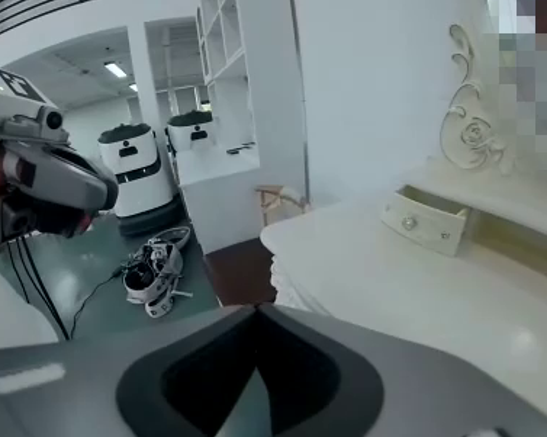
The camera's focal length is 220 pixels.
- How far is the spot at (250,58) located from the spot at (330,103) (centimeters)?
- 40.4 centimeters
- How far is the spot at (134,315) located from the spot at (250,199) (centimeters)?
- 114.4 centimeters
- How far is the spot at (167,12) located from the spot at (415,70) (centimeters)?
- 322.6 centimeters
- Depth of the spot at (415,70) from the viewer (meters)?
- 0.469 meters
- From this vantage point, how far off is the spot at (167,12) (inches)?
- 77.2 inches
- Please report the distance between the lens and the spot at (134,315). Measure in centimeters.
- 127.7 centimeters
